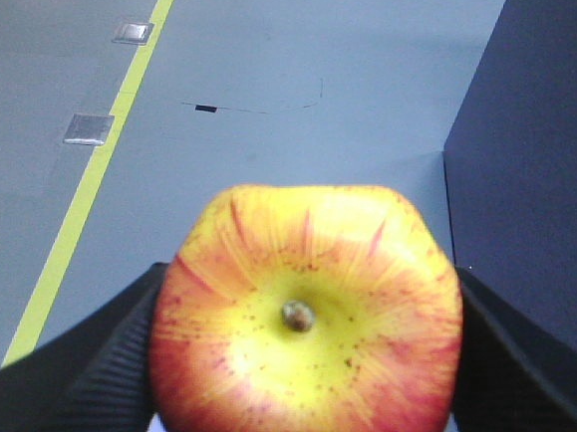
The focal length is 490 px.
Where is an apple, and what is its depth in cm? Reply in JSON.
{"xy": [308, 313], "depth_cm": 10.2}
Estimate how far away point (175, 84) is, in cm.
156.7
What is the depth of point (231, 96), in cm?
154.7
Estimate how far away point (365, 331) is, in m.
0.100
